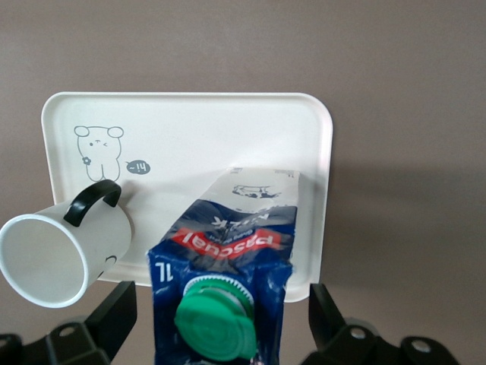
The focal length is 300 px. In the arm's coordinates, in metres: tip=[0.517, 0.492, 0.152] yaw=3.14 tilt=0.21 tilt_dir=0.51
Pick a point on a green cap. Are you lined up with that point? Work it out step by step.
Green cap: pixel (213, 319)
Going straight down, the gripper lands at: (225, 290)
Error right in the picture ≈ 0.007 m (as if seen from straight overhead; perspective puts the point's pixel left of the landing spot)
Error up in the picture ≈ 0.017 m (as if seen from straight overhead; perspective puts the point's pixel below the landing spot)
Picture right, in the arm's axes = (cos(yaw), sin(yaw)) = (cos(3.14), sin(3.14)) = (-1.000, 0.002)
Picture up, in the arm's axes = (-sin(yaw), cos(yaw)) = (-0.002, -1.000)
Move = error right × picture right + error up × picture up = 0.007 × (-1.000, 0.002) + 0.017 × (-0.002, -1.000) = (-0.007, -0.017) m
Target = tip + move = (0.517, 0.492) + (-0.007, -0.017) = (0.510, 0.475) m
Length of the move = √((-0.007)² + (-0.017)²) = 0.018 m
Lined up (within 0.02 m)? 0.018 < 0.02, so yes
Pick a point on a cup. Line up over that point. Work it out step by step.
Cup: pixel (56, 249)
Going straight down, the gripper lands at: (225, 290)
Error right in the picture ≈ -0.221 m
Error up in the picture ≈ -0.044 m (as if seen from straight overhead; perspective puts the point's pixel above the landing spot)
Picture right, in the arm's axes = (cos(yaw), sin(yaw)) = (cos(3.14), sin(3.14)) = (-1.000, 0.002)
Picture up, in the arm's axes = (-sin(yaw), cos(yaw)) = (-0.002, -1.000)
Move = error right × picture right + error up × picture up = -0.221 × (-1.000, 0.002) + (-0.044) × (-0.002, -1.000) = (0.221, 0.044) m
Target = tip + move = (0.517, 0.492) + (0.221, 0.044) = (0.738, 0.536) m
Length of the move = √(0.221² + 0.044²) = 0.225 m
Lined up before moving (within 0.02 m)? 0.225 ≥ 0.02, so no
